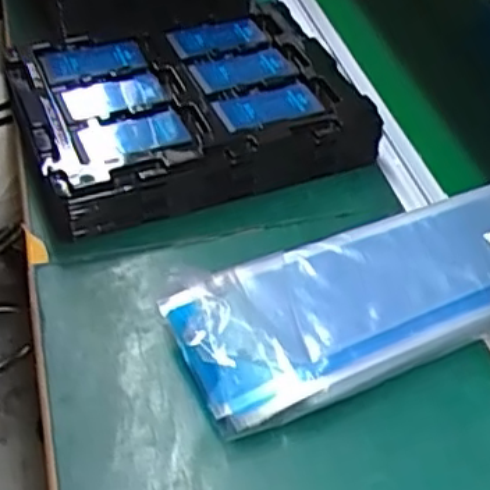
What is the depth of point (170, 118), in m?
0.679
